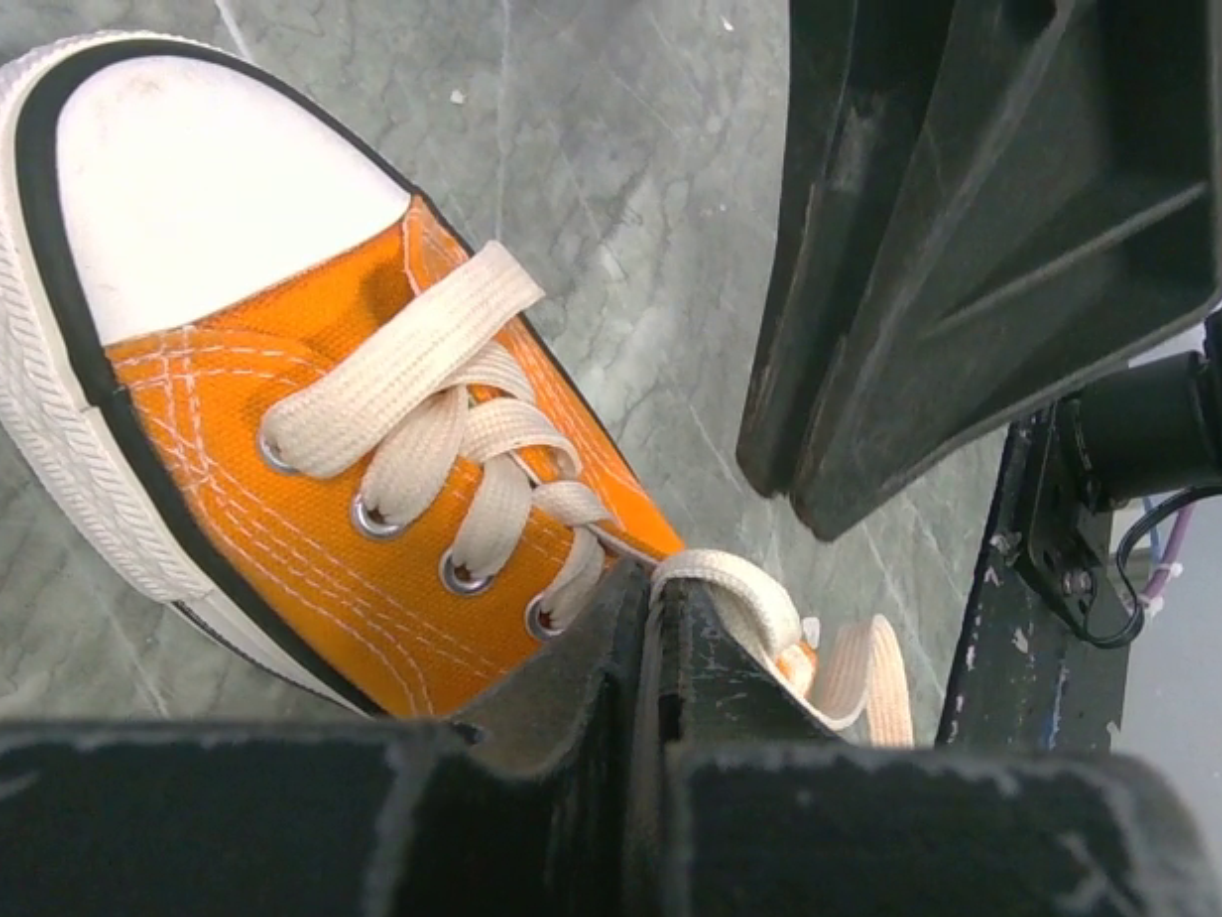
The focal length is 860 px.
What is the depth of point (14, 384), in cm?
12.1
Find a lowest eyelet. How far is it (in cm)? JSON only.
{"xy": [463, 584], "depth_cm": 14.2}
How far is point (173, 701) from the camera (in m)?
0.15
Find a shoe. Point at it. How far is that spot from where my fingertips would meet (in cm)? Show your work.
Where the fingertips would meet: pixel (662, 582), depth ≈ 14.9 cm
Shoe: pixel (300, 421), depth ≈ 12.2 cm
Forward = object depth − fingertip depth = 12.2 − 14.9 = -2.7 cm
Right of the fingertips ≈ -5.1 cm
Down from the fingertips ≈ -2.6 cm
Distance = √(forward² + right² + down²) = √((-2.7)² + (-5.1)² + (-2.6)²) = 6.3 cm
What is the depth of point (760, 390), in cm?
14.8
